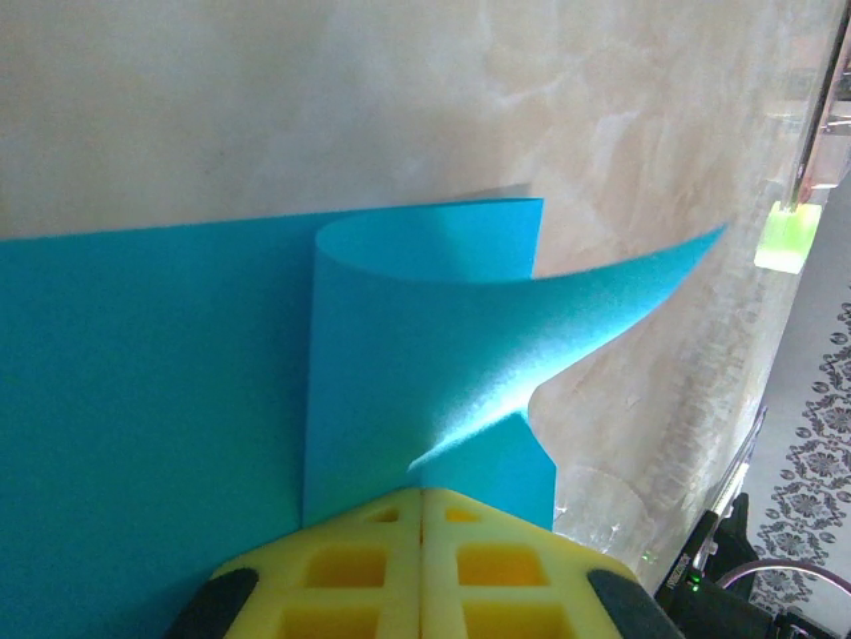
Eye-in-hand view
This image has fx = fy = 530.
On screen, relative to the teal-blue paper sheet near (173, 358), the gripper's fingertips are lower.
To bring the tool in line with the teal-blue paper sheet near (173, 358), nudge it left.
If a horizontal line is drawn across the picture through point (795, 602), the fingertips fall above it.
